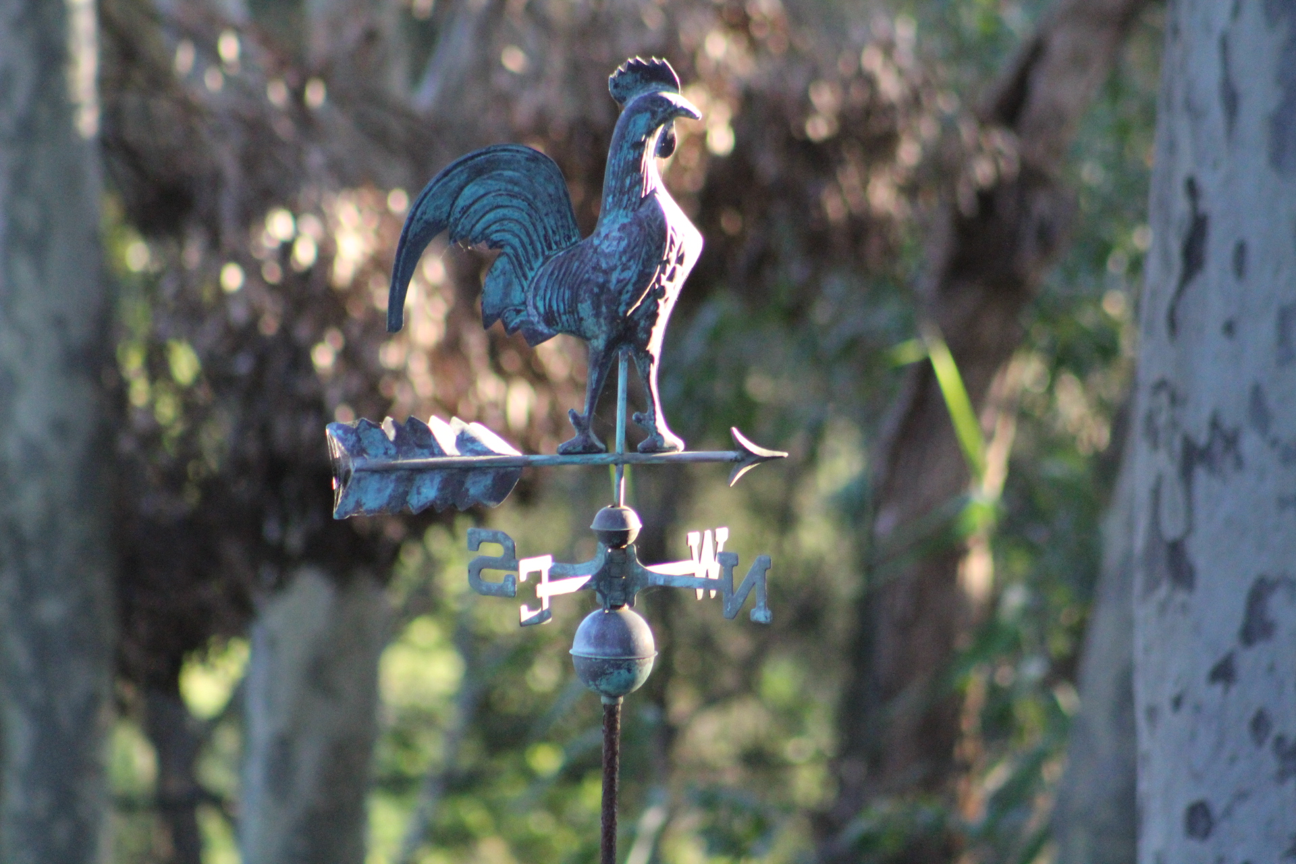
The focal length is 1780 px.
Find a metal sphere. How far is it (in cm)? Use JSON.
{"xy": [613, 652], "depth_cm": 190.5}
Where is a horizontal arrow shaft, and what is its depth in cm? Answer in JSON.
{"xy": [553, 462], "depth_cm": 196.0}
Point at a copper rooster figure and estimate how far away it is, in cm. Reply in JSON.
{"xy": [567, 263], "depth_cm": 198.5}
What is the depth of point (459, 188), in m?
2.051
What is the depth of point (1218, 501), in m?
2.420
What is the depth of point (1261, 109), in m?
2.393
